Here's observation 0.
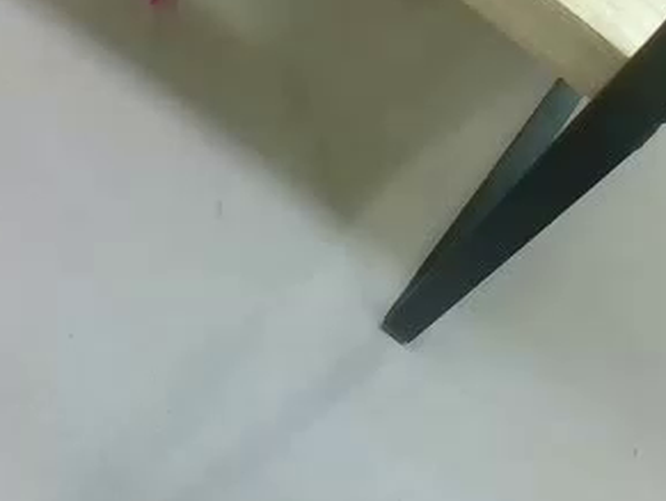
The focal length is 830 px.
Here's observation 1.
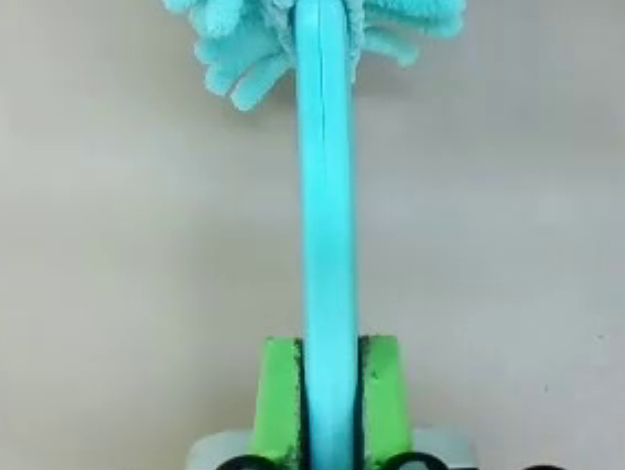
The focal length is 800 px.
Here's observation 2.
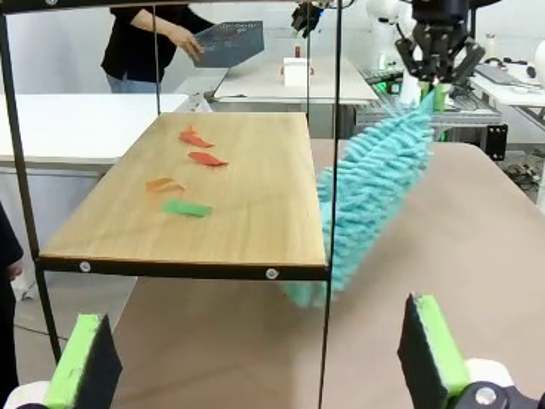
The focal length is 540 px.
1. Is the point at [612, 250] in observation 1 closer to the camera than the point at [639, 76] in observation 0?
no
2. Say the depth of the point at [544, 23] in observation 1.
27.0 centimetres
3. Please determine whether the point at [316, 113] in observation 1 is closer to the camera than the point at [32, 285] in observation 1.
yes
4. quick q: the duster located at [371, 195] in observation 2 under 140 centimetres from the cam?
yes
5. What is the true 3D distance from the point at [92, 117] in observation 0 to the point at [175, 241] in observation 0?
5.4 centimetres
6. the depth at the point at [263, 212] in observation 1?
26.4 centimetres
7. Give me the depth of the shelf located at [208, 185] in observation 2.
46.3 centimetres
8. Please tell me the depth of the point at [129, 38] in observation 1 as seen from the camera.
26.6 centimetres
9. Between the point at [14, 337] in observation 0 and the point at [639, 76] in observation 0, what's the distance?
20.3 centimetres
